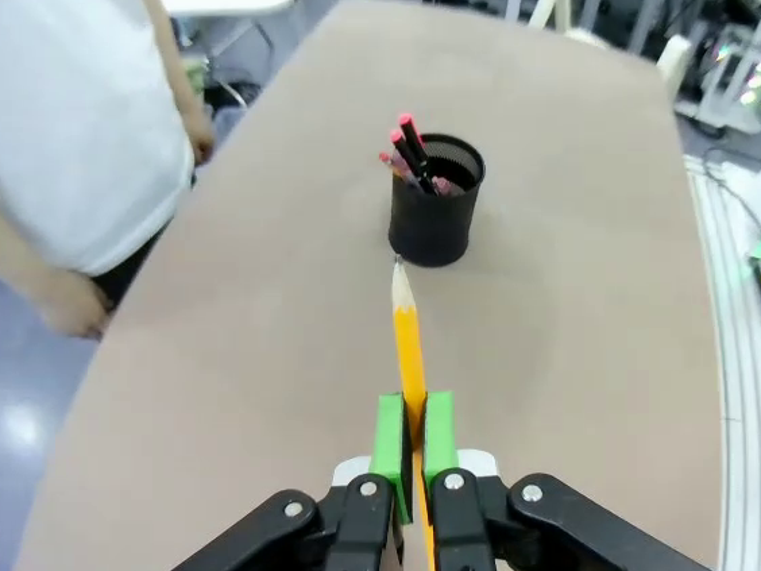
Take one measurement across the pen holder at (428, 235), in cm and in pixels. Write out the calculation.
True span ~ 12.5 cm
Opposite edges: (417, 263), (447, 136)
Span in the image = sqrt((447 - 417)**2 + (263 - 136)**2) = 130 px
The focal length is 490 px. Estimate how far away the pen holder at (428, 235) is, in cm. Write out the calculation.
Depth = focal length * true span / span in the image = 490 * 12.5 / 130 = 47.1 cm
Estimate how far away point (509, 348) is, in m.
0.44
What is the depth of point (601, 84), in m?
0.69
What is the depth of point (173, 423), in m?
0.38
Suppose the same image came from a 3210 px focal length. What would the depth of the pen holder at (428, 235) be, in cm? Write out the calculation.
Depth = focal length * true span / span in the image = 3210 * 12.5 / 130 = 308.7 cm
